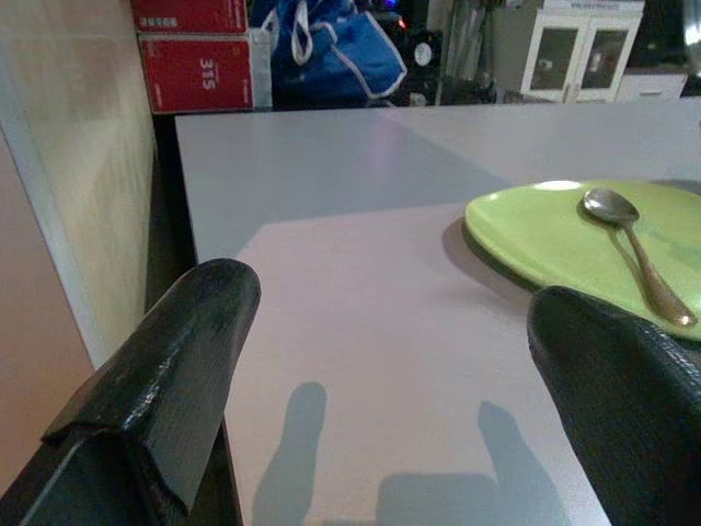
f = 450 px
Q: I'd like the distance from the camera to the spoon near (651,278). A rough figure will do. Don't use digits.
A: Two hundred seventy-nine millimetres.
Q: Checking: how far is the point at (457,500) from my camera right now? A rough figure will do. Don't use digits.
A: One hundred fifty-eight millimetres.
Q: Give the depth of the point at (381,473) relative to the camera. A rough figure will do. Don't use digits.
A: One hundred sixty-six millimetres.
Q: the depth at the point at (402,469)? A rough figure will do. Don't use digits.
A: One hundred sixty-eight millimetres.
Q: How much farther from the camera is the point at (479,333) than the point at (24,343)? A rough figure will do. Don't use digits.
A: One hundred millimetres.
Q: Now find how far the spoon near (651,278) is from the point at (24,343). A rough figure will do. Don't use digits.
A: Three hundred twenty millimetres.
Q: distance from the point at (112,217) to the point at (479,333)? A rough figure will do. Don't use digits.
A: Two hundred six millimetres.
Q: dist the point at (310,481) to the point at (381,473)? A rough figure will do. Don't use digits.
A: Twenty-six millimetres.
